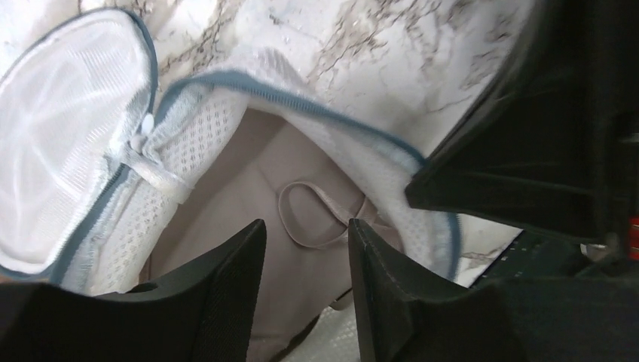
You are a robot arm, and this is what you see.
The camera is separated from the point at (160, 177) by 15.7 centimetres.
The camera sees the point at (503, 263) at a depth of 25.8 centimetres.
Measured point to point, the looped strap located at (312, 215) and the point at (503, 263) are 16.0 centimetres apart.
distance from the beige bra located at (248, 188) to the point at (270, 333) is roughly 9.9 centimetres
The point at (386, 171) and the point at (617, 21) differ in depth, and the closer of them is the point at (617, 21).
The point at (270, 333) lies at roughly 22.1 centimetres from the camera.
